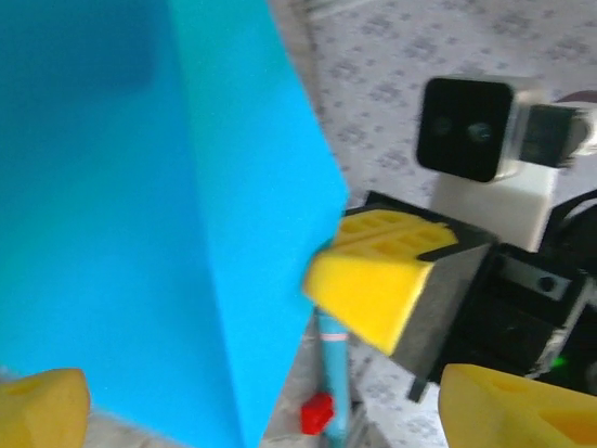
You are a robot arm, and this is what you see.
Q1. What left/right and up/down correction puts the part-folded turquoise paper @ column 126, row 191 dead ahead of the jaws (cm)?
A1. 4.0 to the left / 2.8 up

Q2. Tool tip moves 2.4 cm along its heading. Still short of the part-folded turquoise paper @ column 126, row 191 afterwards? (Y/N)
A2. Y

